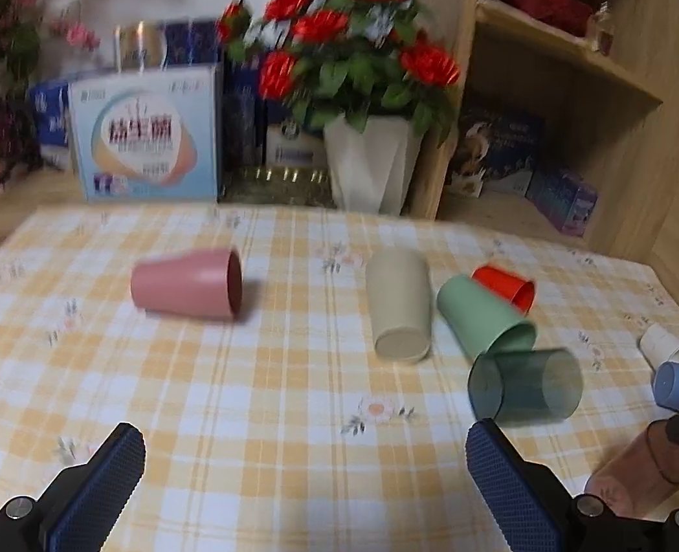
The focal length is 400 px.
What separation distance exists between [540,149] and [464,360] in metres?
0.709

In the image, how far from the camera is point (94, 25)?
0.687 m

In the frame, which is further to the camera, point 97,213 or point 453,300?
point 97,213

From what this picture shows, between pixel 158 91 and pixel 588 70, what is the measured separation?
2.803 ft

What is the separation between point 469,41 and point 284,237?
39.0 cm

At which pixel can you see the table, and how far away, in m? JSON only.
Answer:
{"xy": [203, 436], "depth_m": 0.284}

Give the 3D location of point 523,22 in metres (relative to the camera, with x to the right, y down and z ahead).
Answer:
(0.265, -0.359, 0.434)

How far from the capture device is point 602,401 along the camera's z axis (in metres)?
0.365

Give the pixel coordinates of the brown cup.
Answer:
(637, 472)

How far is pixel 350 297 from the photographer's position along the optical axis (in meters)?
0.457

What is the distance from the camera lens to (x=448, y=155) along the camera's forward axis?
1.884ft

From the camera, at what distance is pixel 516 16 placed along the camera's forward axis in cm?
42.9

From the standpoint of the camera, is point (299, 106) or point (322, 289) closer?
point (322, 289)

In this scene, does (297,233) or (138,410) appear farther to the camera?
(297,233)

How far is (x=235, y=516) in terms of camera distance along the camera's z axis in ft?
0.769

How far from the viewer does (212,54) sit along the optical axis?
0.628 meters

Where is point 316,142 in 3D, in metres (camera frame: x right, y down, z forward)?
(-0.046, -0.290, 0.828)

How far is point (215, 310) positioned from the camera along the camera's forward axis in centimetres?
36.4

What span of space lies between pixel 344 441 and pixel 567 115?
3.053ft
